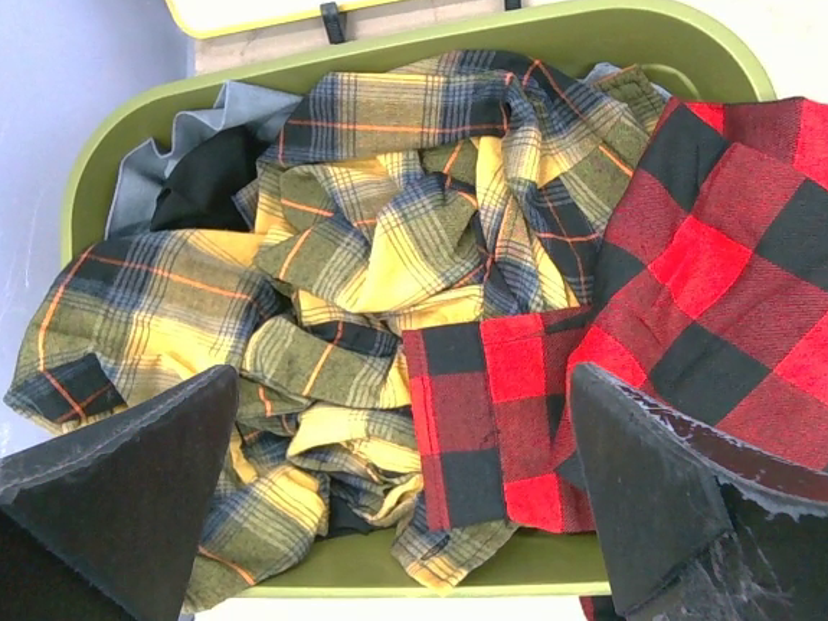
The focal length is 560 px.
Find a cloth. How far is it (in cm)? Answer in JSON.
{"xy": [206, 177], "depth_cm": 32.6}
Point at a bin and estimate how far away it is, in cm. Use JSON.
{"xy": [687, 52], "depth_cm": 27.8}
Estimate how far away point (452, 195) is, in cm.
29.8
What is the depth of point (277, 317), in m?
0.313
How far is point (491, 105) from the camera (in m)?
0.299
